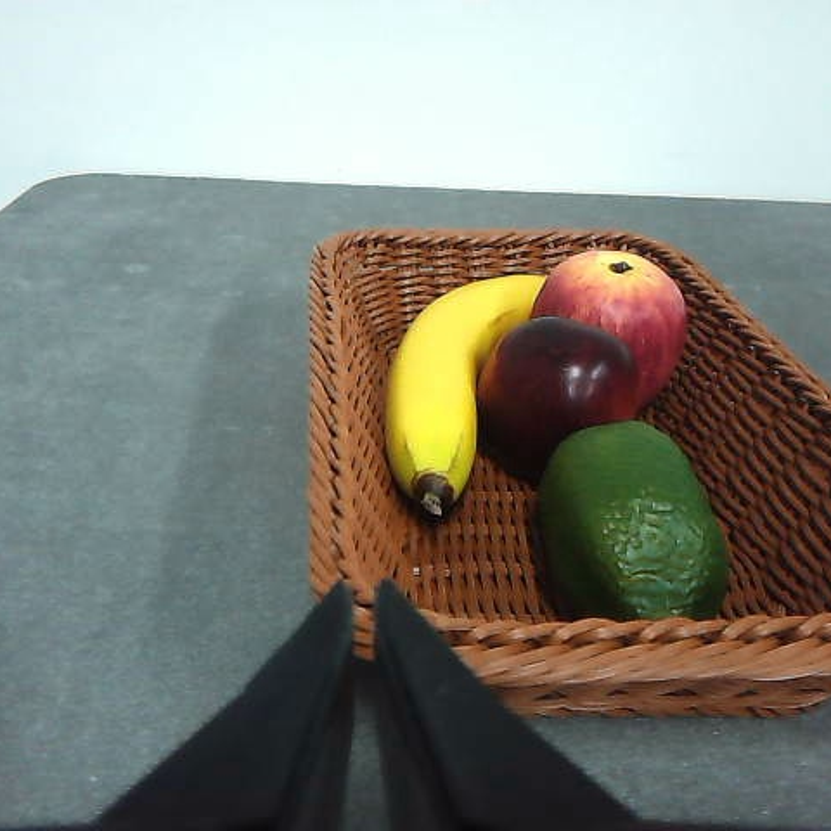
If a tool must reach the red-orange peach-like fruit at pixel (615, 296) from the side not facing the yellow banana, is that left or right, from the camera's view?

right

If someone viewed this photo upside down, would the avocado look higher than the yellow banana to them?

yes

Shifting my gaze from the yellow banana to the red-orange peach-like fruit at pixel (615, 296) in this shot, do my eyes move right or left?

right

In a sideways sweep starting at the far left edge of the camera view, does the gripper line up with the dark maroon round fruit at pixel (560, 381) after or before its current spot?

after

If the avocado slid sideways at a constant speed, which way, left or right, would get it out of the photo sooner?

right

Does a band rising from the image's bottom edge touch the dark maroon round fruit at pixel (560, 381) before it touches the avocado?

no

